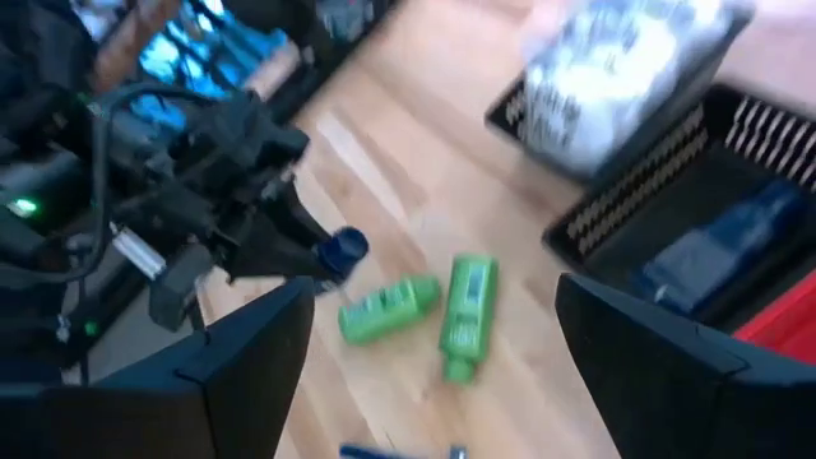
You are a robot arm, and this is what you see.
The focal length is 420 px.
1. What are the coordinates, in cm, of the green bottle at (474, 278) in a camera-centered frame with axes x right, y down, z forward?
(5.4, 4.0, 32.9)
